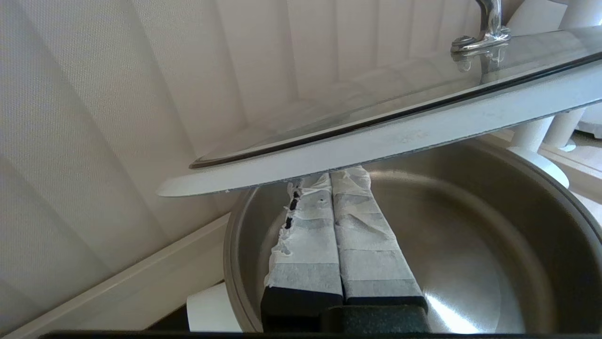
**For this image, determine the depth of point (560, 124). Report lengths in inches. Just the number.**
18.2

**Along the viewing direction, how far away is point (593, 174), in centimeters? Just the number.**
42.6

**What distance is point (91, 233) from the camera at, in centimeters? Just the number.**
32.7

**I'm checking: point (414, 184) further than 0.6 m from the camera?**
No

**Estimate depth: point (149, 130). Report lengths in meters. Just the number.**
0.311

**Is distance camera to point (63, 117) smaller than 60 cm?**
Yes

